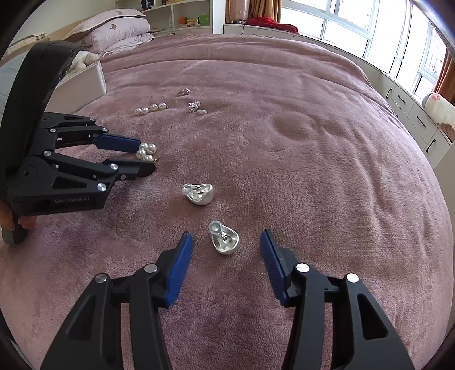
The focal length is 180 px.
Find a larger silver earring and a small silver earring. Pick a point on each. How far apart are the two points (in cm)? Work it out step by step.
Larger silver earring: pixel (199, 193), depth ≈ 13.6 cm
Small silver earring: pixel (224, 238), depth ≈ 11.9 cm
Gap across the image ≈ 3.7 cm
Depth gap = 13.6 - 11.9 = 1.7 cm
Total distance = sqrt(gap across the image^2 + depth gap^2) = sqrt(3.7^2 + 1.7^2) = 4.1 cm
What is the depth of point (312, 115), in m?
0.214
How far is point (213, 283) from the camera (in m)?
0.104
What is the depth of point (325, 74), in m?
0.361
